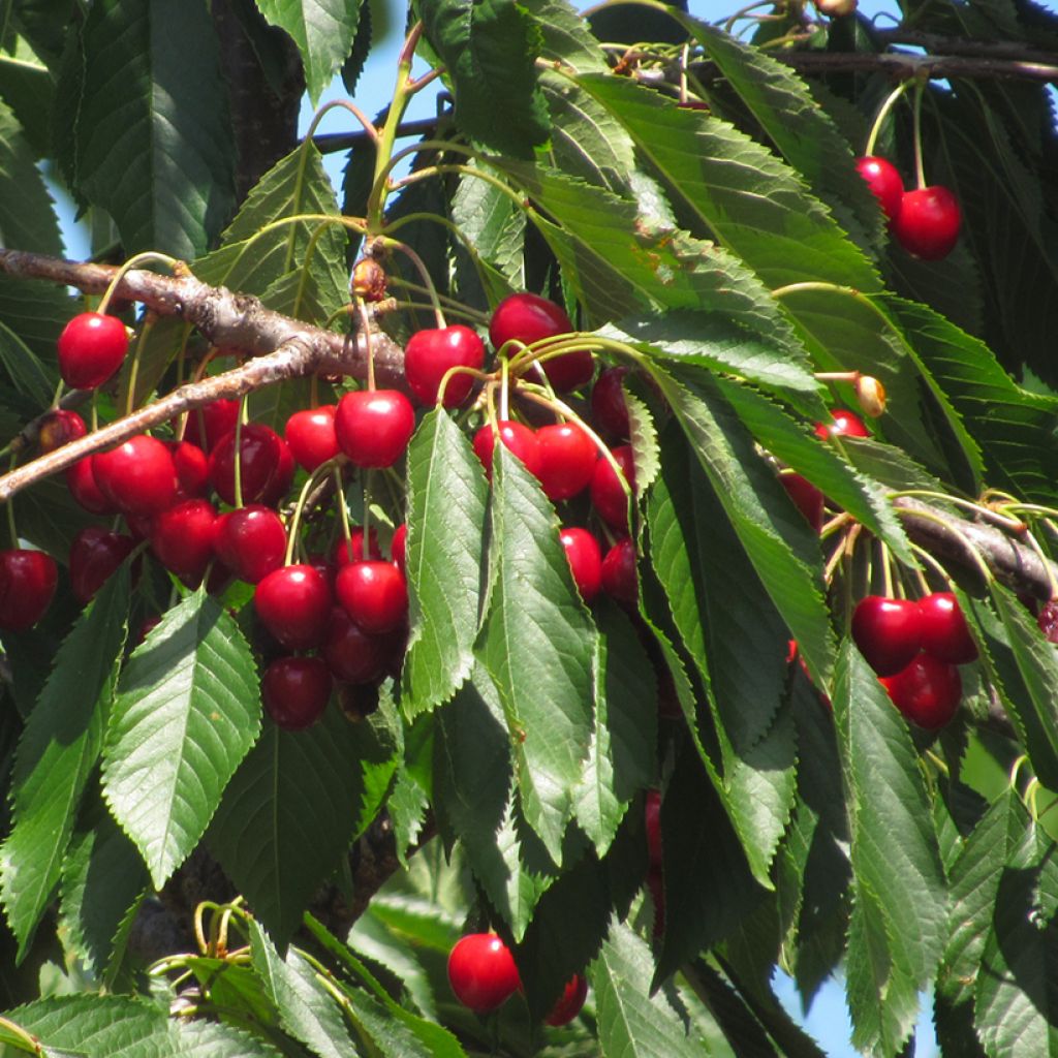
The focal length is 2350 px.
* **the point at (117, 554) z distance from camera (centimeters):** 61.6
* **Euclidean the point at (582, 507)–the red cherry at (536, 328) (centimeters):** 4.8
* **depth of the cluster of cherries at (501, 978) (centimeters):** 73.7
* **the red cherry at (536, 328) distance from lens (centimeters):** 57.0
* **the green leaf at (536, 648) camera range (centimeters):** 51.3
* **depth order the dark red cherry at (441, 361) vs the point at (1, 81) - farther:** point at (1, 81)
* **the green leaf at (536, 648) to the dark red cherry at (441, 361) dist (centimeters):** 8.9
